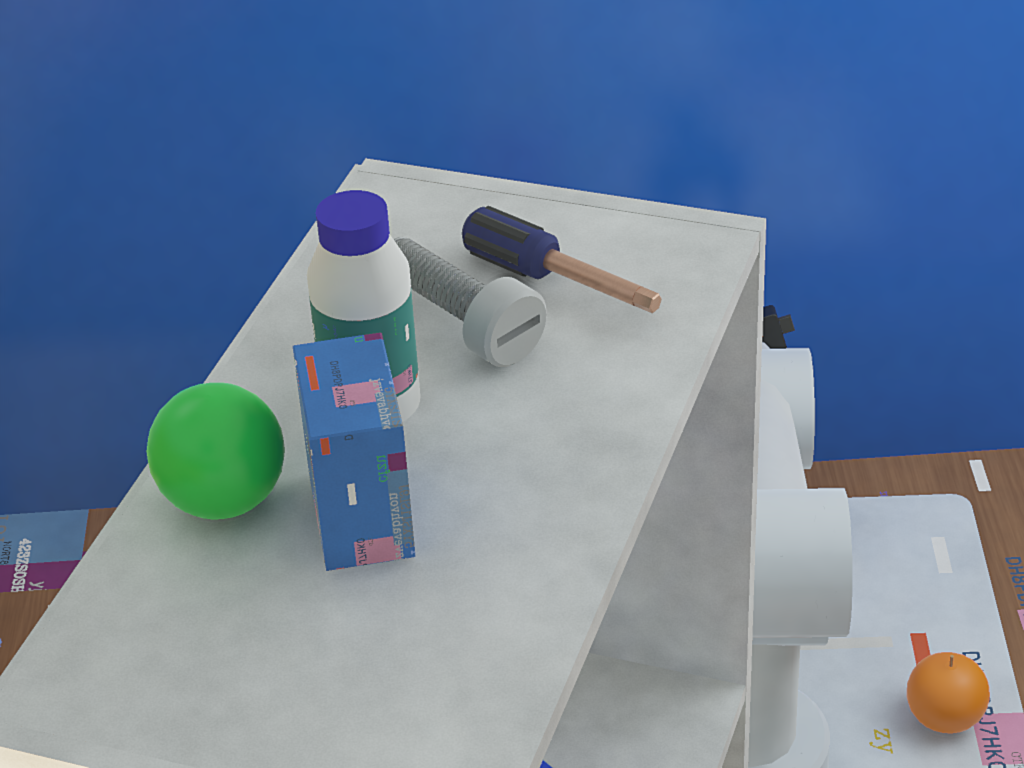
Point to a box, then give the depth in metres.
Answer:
[355,451], 0.885 metres

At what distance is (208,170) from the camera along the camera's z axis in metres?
1.890

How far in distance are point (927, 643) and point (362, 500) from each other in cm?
95.6

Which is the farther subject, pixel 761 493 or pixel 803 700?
pixel 803 700

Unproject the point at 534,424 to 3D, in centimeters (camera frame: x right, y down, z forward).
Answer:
(1.0, 1.8, 99.0)

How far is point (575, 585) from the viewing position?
90.9 centimetres

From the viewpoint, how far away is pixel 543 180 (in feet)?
6.278

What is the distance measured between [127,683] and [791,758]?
84.5 cm

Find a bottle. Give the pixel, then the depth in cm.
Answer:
(364, 285), 94.5 cm

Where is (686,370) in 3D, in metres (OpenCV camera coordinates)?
(0.078, -0.006, 1.015)

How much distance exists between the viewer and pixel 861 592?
1.810m

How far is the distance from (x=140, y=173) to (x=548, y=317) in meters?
0.912

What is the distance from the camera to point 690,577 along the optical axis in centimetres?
125.4

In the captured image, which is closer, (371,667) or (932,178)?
(371,667)

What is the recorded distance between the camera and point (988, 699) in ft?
5.483

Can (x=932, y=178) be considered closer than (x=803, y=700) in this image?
No

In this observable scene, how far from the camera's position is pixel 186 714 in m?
0.863

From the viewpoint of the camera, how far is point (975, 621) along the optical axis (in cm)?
178.0

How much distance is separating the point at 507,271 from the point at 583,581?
0.712 feet
